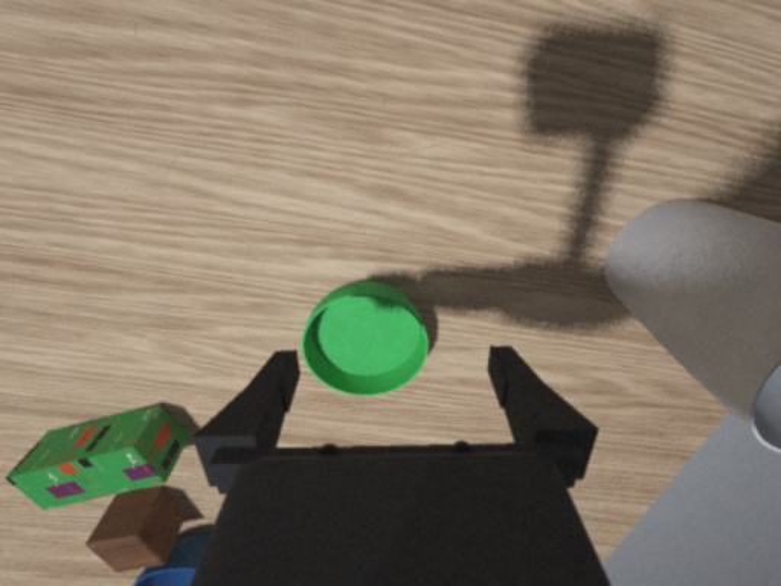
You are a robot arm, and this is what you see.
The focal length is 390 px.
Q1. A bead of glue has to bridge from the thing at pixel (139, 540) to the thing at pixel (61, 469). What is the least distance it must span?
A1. 3.9 centimeters

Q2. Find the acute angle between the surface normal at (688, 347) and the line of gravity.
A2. 89°

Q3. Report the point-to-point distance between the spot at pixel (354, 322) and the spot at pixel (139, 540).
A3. 22.4 centimeters

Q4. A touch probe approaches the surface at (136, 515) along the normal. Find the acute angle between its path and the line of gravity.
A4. 90°

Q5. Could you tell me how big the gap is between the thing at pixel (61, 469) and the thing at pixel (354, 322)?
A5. 11.4 centimeters

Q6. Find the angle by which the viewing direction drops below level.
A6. 61°

